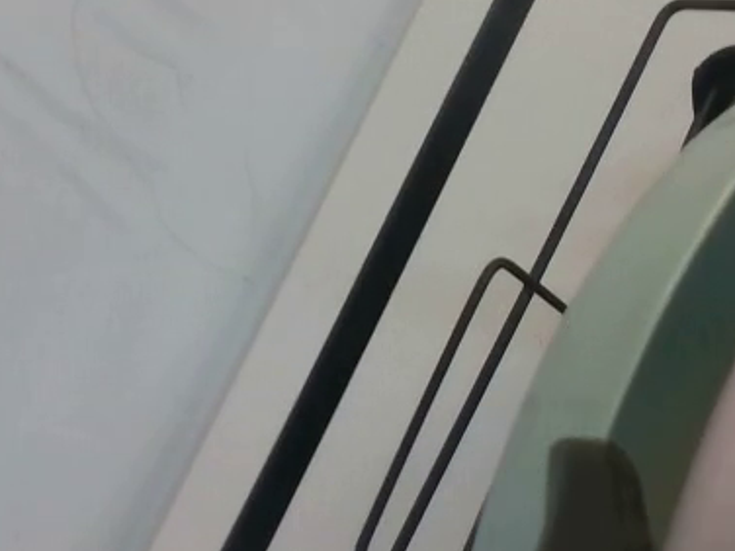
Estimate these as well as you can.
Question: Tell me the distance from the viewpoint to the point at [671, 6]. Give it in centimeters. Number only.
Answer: 43.8

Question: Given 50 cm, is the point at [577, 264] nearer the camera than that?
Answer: yes

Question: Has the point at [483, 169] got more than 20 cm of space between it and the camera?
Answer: yes

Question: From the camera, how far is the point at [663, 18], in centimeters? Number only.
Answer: 44.0

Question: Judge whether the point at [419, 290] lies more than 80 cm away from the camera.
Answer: no

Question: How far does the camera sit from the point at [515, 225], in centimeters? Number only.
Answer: 45.1

